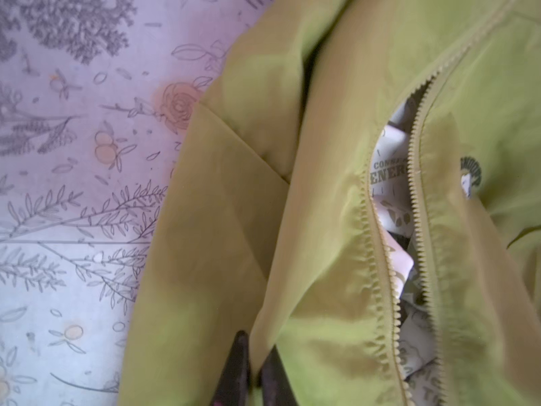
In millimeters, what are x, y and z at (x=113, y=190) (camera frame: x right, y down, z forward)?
(-91, -7, 126)

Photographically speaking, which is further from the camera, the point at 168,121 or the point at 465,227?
the point at 465,227

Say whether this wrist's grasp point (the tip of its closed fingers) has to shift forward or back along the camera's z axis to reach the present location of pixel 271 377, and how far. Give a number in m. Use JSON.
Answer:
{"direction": "back", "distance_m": 0.024}

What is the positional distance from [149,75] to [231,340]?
0.509 ft

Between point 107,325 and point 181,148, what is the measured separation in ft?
0.358

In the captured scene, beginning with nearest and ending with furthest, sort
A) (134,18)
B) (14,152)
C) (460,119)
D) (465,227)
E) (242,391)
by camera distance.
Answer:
(242,391) → (14,152) → (134,18) → (465,227) → (460,119)

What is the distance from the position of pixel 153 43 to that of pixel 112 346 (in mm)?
171

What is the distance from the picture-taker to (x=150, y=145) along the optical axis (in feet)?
0.437

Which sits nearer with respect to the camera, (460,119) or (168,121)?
(168,121)

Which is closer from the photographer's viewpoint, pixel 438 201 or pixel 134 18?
pixel 134 18

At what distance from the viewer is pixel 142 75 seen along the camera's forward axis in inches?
5.09

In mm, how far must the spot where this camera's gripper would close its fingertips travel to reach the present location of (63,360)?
119

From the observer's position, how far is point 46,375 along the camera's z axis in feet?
0.377

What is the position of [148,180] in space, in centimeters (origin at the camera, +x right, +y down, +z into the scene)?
(-7.4, -1.3, 13.4)

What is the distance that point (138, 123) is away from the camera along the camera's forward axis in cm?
13.0

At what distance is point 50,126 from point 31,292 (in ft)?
0.273

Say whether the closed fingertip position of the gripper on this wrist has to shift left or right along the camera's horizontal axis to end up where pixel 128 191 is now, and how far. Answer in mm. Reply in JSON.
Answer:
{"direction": "left", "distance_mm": 77}

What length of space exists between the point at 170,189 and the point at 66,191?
5.3 cm

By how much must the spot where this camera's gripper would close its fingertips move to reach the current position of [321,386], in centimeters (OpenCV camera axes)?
(3.5, 3.9, 3.1)

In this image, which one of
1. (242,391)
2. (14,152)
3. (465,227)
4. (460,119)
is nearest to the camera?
(242,391)

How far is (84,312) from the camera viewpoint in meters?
0.122

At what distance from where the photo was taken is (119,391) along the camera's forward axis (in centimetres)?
13.0

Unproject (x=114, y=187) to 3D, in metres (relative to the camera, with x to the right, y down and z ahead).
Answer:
(-0.091, -0.008, 0.126)

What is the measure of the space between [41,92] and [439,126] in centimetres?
24.2

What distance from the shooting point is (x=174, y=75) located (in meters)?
0.137

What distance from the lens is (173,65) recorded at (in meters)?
0.136

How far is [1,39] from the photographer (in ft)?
0.334
